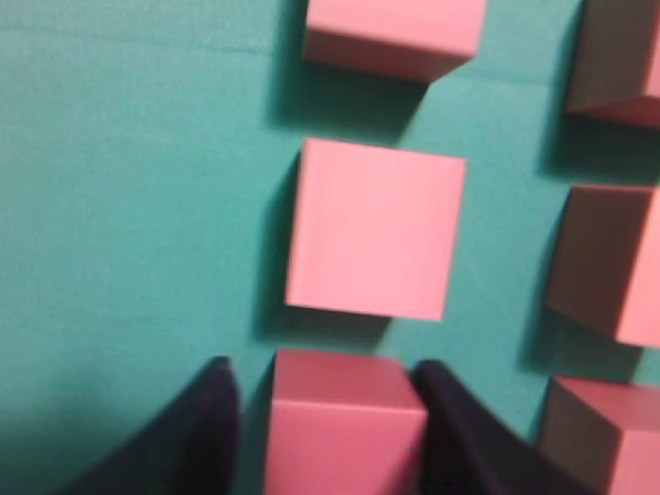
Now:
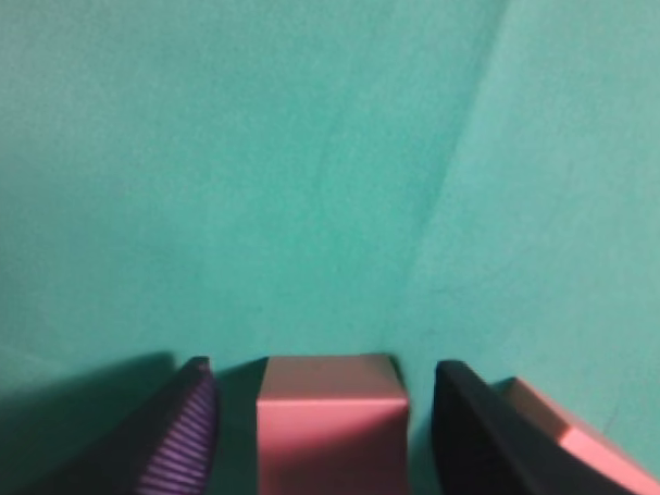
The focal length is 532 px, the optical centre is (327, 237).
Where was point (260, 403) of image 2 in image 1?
moved
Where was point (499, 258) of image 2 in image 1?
out of view
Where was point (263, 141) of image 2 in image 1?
out of view
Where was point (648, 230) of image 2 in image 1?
out of view
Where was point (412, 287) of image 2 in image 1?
out of view
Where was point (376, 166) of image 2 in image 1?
out of view
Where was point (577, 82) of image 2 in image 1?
out of view
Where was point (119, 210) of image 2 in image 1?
out of view
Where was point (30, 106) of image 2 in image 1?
out of view
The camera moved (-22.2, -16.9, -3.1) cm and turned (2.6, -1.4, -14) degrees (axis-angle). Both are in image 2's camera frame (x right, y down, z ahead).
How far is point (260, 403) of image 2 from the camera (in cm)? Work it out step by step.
In image 1: it moved, so can't triangulate
Depth by eye ≈ 10.7 cm
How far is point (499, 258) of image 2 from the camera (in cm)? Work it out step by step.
In image 1: out of view, so can't triangulate
Depth by eye ≈ 13.7 cm
